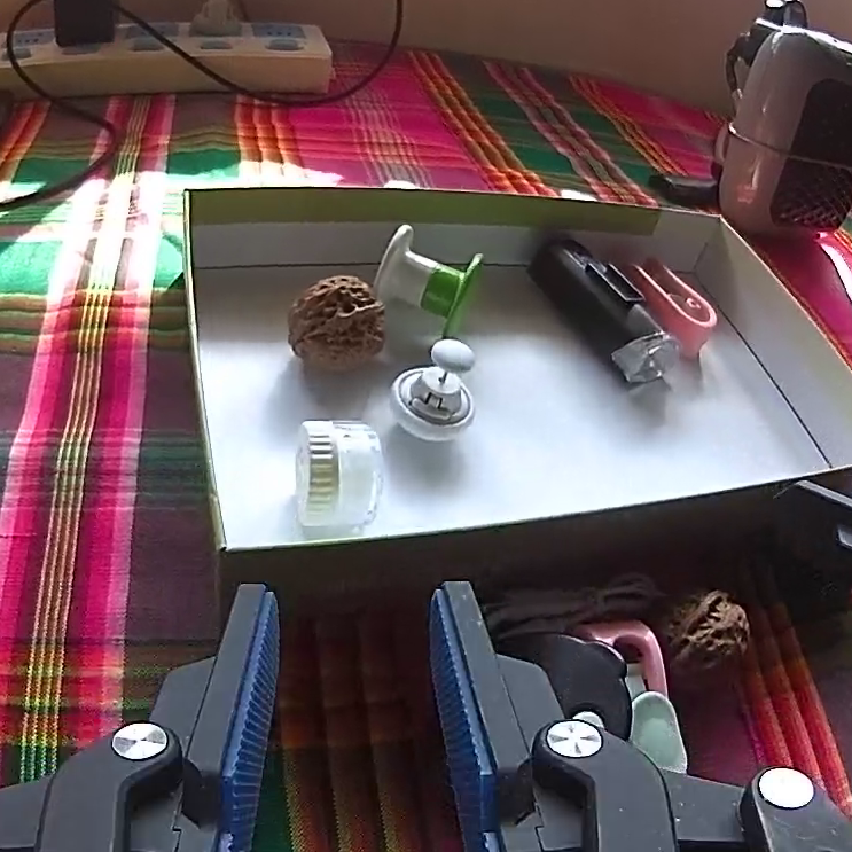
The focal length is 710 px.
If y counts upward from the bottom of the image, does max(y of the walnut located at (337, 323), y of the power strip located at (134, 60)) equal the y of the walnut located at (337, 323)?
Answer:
No
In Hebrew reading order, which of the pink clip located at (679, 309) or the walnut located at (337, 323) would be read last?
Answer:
The walnut
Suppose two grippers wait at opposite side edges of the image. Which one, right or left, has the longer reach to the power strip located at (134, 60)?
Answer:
Right
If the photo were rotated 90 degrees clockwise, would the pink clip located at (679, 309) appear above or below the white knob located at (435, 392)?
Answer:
Below
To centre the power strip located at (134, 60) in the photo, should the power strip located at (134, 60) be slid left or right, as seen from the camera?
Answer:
Right
